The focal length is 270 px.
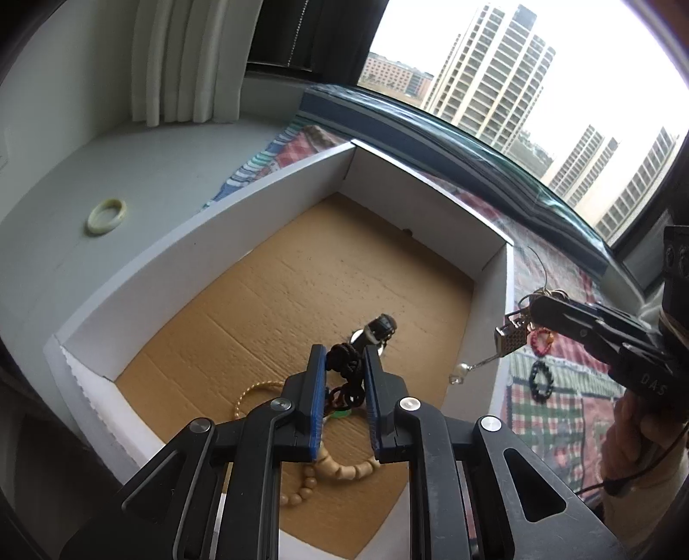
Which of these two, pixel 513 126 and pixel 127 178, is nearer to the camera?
pixel 127 178

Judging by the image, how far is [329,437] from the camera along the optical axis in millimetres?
216

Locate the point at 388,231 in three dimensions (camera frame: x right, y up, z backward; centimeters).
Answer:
(7.5, 8.7, -42.1)

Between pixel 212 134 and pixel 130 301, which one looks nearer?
pixel 130 301

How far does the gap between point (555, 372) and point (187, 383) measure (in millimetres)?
563

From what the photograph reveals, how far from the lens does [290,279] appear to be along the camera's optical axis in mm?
310

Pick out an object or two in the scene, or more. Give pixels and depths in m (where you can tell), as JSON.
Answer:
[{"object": "white box", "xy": [172, 262], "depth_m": 0.195}, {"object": "gold bangle", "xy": [254, 394]}, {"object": "wooden bead bracelet", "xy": [340, 470]}, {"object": "dark corded necklace", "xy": [345, 371]}, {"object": "watch", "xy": [379, 328], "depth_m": 0.225}, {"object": "green pendant", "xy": [340, 415]}]

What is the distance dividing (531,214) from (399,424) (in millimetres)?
799

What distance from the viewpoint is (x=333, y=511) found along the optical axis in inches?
6.81

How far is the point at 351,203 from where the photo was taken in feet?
1.439

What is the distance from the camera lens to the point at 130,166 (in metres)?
0.364

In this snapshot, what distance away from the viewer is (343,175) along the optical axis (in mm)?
420

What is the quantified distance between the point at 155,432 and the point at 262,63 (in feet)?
3.005

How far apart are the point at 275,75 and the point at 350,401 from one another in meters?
0.816

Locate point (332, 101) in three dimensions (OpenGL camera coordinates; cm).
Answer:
(-2.3, 45.1, -53.9)

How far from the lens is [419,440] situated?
6.2 cm

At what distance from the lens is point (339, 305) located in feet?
1.013

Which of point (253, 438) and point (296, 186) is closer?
point (253, 438)
